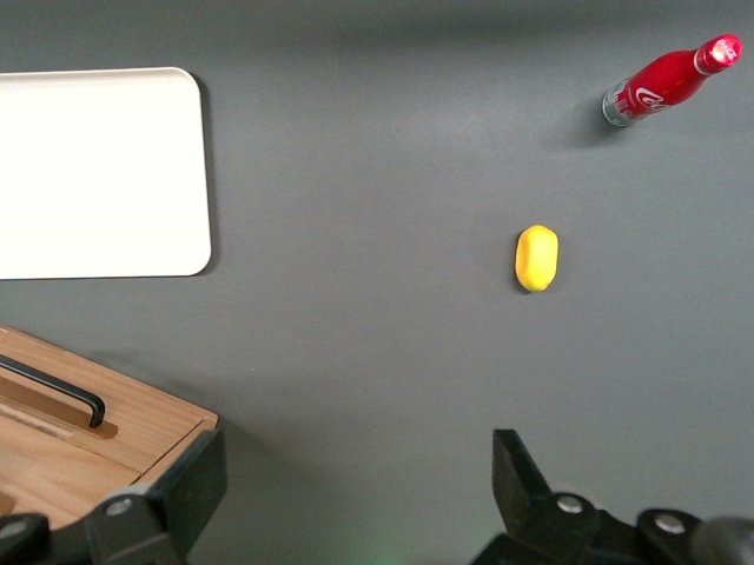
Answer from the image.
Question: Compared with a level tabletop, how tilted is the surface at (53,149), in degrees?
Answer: 0°

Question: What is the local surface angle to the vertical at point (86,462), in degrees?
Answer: 18°

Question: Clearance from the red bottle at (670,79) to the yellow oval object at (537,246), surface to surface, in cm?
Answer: 15 centimeters

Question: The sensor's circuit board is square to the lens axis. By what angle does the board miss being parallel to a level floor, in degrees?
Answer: 7°

